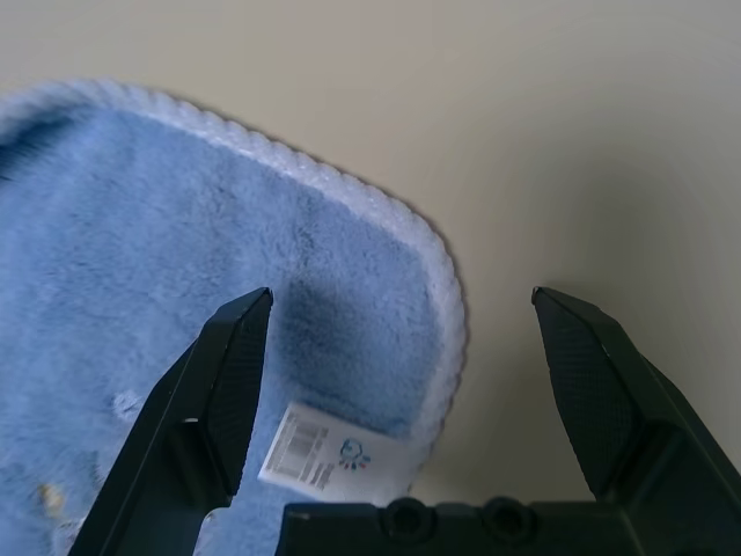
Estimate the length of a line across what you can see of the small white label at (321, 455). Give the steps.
Physical span ~ 4.5 cm
Endpoints: (273, 439), (408, 486)
Apparent span = sqrt((408 - 273)**2 + (486 - 439)**2) = 143 px
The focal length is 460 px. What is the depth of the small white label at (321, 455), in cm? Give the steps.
Distance = focal length * physical span / apparent span = 460 * 4.5 / 143 = 14.5 cm
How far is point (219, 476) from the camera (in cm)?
8.8
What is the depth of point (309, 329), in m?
0.14
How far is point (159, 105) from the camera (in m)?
0.15
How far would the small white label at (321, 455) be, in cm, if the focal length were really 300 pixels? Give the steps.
Distance = focal length * physical span / apparent span = 300 * 4.5 / 143 = 9.4 cm
